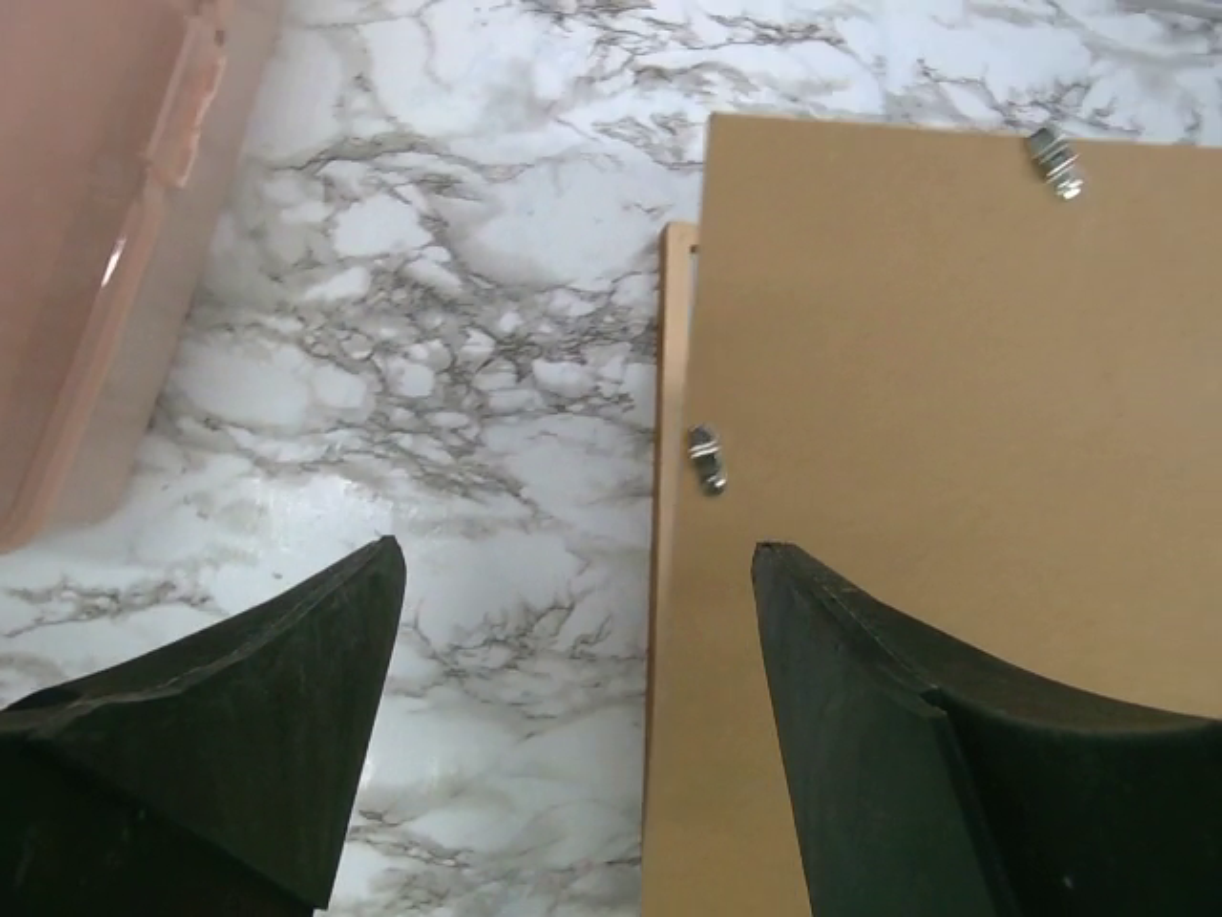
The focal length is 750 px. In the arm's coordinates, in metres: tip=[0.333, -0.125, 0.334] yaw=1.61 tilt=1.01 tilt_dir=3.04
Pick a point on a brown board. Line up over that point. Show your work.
Brown board: pixel (957, 367)
Spot straight below the gripper: (497, 561)
Error right in the picture ≈ 0.121 m
Error up in the picture ≈ 0.057 m
Picture right, in the arm's axes = (cos(yaw), sin(yaw)) = (cos(1.61), sin(1.61)) = (-0.039, 0.999)
Picture up, in the arm's axes = (-sin(yaw), cos(yaw)) = (-0.999, -0.039)
Move = error right × picture right + error up × picture up = 0.121 × (-0.039, 0.999) + 0.057 × (-0.999, -0.039) = (-0.062, 0.119) m
Goal = tip + move = (0.333, -0.125) + (-0.062, 0.119) = (0.271, -0.006) m
Length of the move = √((-0.062)² + 0.119²) = 0.134 m
Lined up to begin with (within 0.02 m)? 0.134 ≥ 0.02, so no
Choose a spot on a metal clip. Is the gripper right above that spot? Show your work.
Metal clip: pixel (1054, 157)
Spot straight below the gripper: (497, 561)
Error right in the picture ≈ 0.136 m
Error up in the picture ≈ 0.112 m
Picture right, in the arm's axes = (cos(yaw), sin(yaw)) = (cos(1.61), sin(1.61)) = (-0.039, 0.999)
Picture up, in the arm's axes = (-sin(yaw), cos(yaw)) = (-0.999, -0.039)
Move = error right × picture right + error up × picture up = 0.136 × (-0.039, 0.999) + 0.112 × (-0.999, -0.039) = (-0.117, 0.131) m
Goal = tip + move = (0.333, -0.125) + (-0.117, 0.131) = (0.216, 0.006) m
Length of the move = √((-0.117)² + 0.131²) = 0.176 m
Lined up (within 0.02 m)? 0.176 ≥ 0.02, so no
